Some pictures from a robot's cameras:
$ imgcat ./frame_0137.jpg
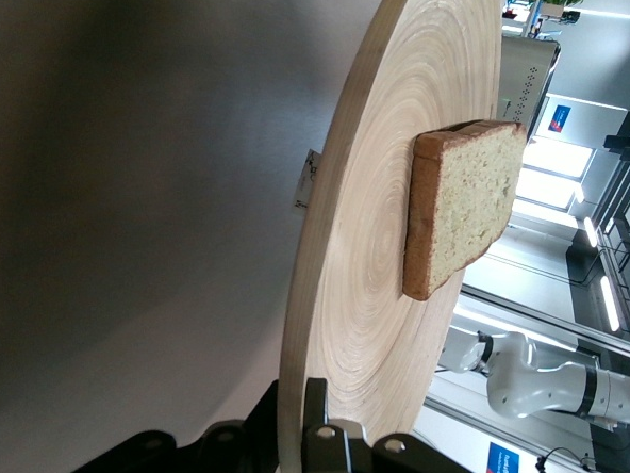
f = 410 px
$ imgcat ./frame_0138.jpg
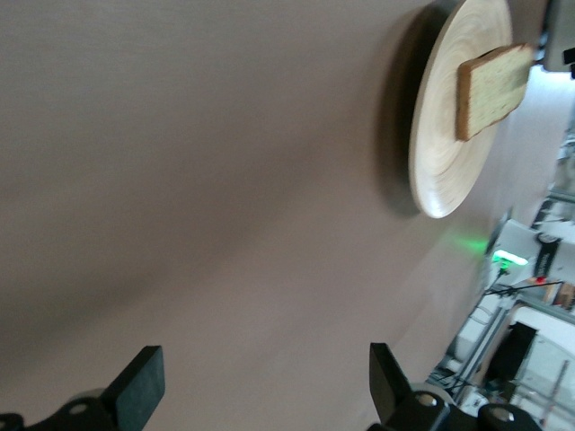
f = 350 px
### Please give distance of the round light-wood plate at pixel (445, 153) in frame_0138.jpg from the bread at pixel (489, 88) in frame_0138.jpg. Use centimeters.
10.4

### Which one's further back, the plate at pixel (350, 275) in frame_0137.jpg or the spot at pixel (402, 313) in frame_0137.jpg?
spot at pixel (402, 313) in frame_0137.jpg

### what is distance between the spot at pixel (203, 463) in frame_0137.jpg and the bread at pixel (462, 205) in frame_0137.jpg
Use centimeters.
18.6

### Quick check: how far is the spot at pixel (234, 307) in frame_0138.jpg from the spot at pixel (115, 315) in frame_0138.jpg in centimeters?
10.7

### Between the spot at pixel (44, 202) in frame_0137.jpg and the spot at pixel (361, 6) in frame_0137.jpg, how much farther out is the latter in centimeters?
18.8

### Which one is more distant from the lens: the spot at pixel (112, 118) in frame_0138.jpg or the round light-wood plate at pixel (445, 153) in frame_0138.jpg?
round light-wood plate at pixel (445, 153) in frame_0138.jpg

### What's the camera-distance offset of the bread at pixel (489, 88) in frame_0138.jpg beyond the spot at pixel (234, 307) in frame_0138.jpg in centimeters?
17.4

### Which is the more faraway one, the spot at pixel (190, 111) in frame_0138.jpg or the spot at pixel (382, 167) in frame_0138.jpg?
spot at pixel (382, 167) in frame_0138.jpg

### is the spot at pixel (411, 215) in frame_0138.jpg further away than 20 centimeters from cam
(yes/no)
Yes.

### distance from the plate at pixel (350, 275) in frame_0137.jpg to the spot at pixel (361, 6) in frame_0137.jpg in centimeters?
25.1

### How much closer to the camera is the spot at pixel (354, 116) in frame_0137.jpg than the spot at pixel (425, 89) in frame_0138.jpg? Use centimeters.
24.3

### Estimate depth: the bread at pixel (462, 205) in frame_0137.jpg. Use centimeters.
23.1

